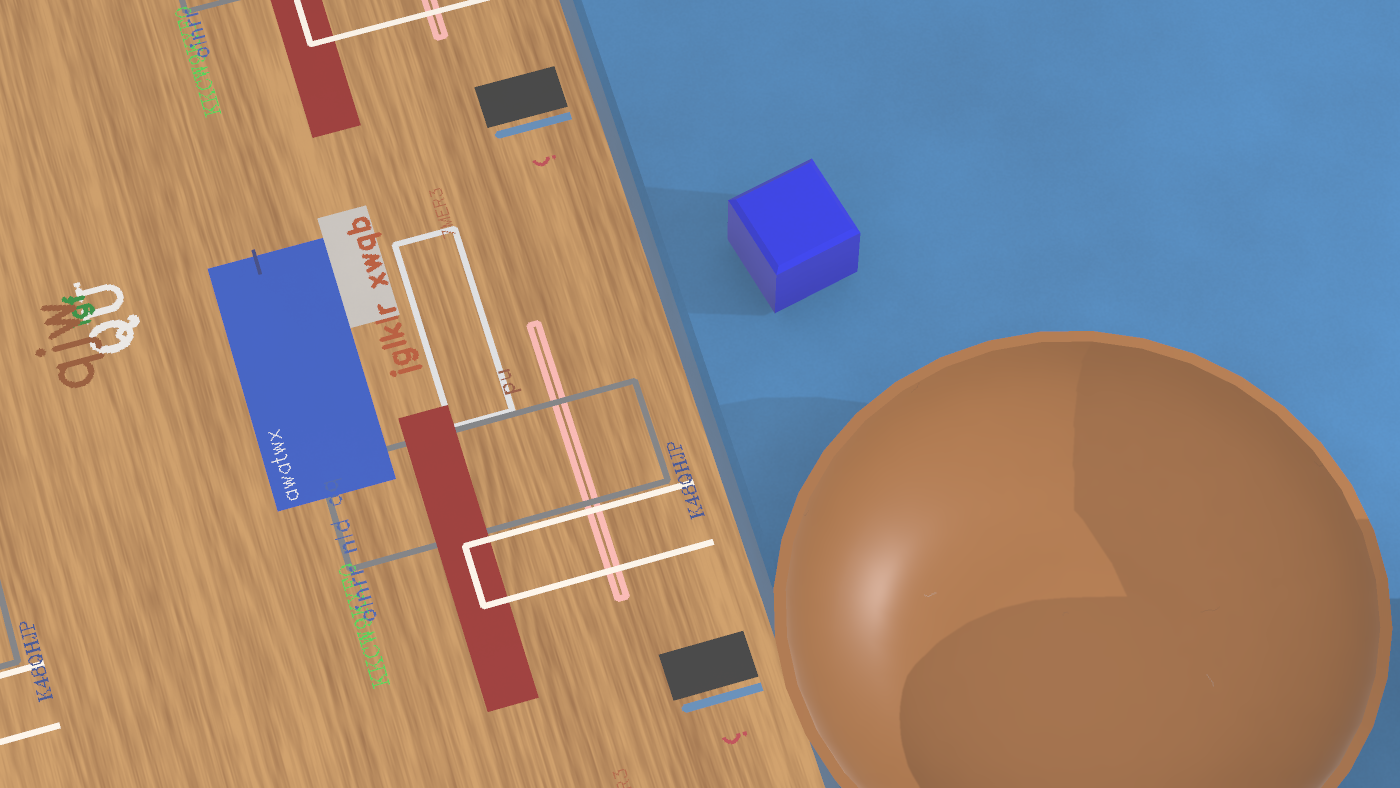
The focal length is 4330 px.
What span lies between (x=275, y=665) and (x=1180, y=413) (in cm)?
78.5

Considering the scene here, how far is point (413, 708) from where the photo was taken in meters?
1.820

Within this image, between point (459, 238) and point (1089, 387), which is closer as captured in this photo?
point (1089, 387)

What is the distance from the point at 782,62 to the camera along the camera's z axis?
1183 mm

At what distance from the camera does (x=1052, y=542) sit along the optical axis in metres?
1.118

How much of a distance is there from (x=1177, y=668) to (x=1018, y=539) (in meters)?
0.053

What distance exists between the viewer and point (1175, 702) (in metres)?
1.099

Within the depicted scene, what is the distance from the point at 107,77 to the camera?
1.949 metres

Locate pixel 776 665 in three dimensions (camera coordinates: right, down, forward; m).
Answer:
(0.032, 0.115, 1.829)

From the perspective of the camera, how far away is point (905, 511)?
3.647ft

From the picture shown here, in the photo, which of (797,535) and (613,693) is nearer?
(797,535)

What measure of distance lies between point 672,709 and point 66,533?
0.272m

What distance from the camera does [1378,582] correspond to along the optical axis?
1075mm

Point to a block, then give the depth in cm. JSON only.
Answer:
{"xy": [793, 235], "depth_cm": 113.1}

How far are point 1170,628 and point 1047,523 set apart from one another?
0.138ft

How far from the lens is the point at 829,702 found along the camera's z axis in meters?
1.081

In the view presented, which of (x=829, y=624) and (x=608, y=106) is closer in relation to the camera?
(x=829, y=624)

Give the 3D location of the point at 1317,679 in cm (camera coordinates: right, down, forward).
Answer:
(15.5, 7.2, 108.8)
